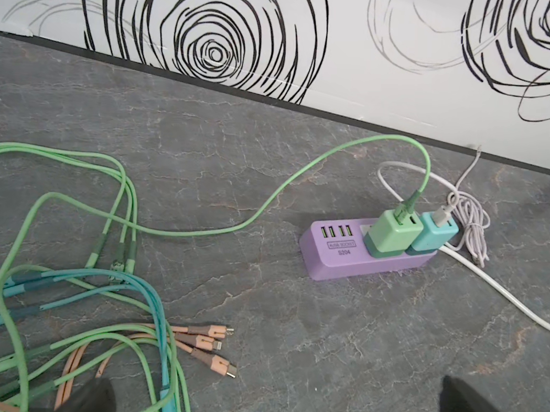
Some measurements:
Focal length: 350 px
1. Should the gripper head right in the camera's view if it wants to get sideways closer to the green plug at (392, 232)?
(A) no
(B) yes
(B) yes
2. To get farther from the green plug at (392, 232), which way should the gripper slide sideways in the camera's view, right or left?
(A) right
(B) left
(B) left
